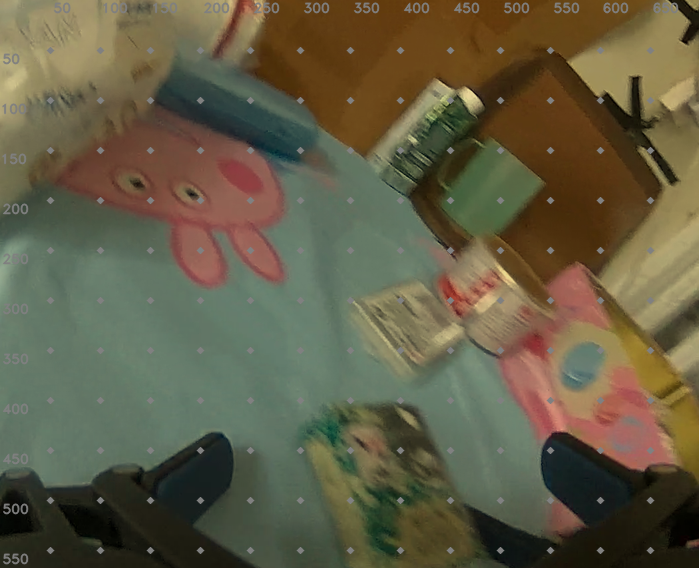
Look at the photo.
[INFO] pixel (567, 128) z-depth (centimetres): 53.3
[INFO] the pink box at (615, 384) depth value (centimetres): 33.7
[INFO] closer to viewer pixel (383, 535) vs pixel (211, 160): pixel (383, 535)
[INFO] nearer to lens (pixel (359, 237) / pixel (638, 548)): pixel (638, 548)
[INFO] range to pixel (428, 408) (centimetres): 24.5
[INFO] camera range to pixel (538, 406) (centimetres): 33.4
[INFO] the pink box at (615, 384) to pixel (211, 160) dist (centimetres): 32.7
